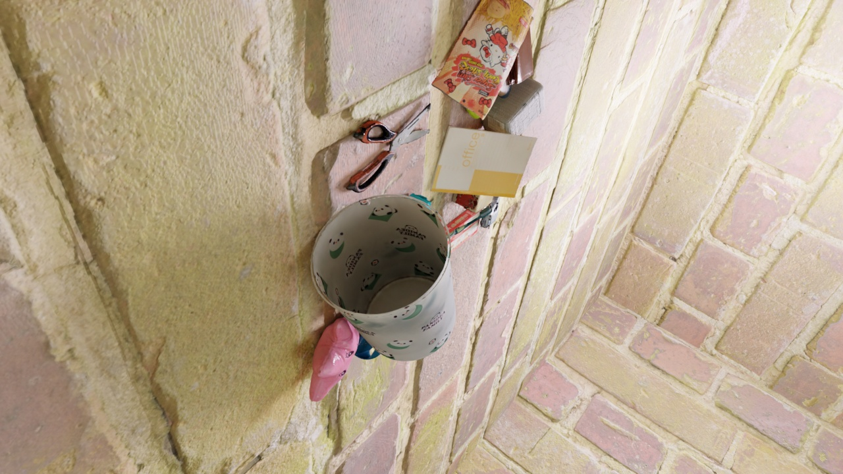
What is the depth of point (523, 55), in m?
1.159
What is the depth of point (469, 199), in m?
1.290
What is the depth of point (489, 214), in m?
1.486
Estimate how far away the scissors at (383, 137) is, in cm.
103.2
